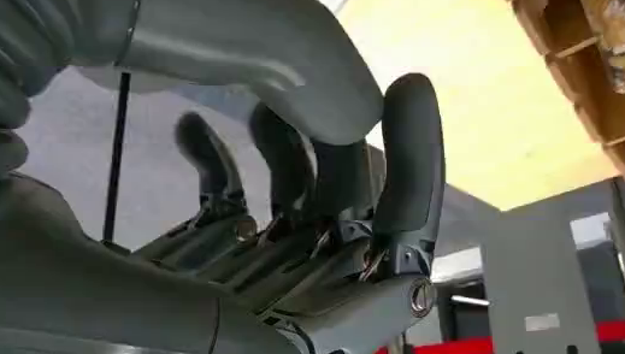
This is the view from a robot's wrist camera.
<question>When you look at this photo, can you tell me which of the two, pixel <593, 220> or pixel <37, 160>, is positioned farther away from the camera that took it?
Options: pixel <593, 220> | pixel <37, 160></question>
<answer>pixel <593, 220></answer>
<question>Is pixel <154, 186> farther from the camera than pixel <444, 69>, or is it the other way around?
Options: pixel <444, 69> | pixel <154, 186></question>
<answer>pixel <154, 186></answer>
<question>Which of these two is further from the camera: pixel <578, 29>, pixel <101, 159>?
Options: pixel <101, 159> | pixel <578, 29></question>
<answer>pixel <101, 159></answer>
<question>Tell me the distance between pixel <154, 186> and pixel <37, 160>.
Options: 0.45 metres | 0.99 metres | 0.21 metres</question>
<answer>0.45 metres</answer>
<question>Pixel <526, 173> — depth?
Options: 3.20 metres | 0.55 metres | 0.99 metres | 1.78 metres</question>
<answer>0.55 metres</answer>
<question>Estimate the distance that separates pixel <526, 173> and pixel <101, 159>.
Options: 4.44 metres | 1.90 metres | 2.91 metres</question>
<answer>1.90 metres</answer>
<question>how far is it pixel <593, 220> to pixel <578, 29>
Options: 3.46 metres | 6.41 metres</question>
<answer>3.46 metres</answer>
